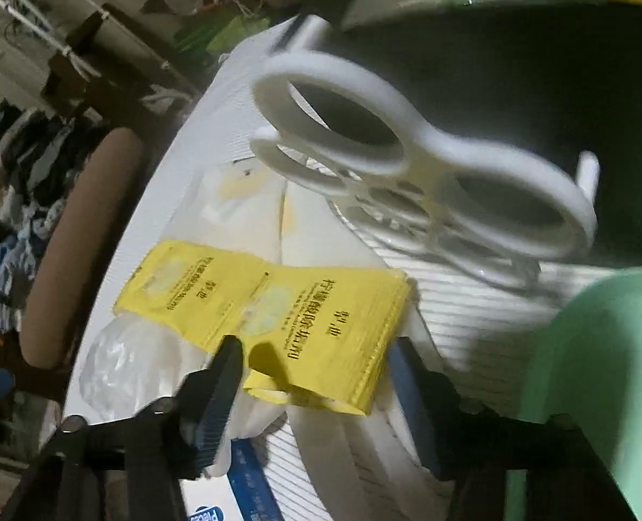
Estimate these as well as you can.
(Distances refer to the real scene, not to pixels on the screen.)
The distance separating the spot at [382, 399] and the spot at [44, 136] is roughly 1110 mm.
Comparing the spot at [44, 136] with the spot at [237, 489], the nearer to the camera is the spot at [237, 489].
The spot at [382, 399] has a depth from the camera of 126 mm.
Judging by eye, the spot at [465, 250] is 121 mm from the camera.
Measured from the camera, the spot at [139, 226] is 369 mm away.
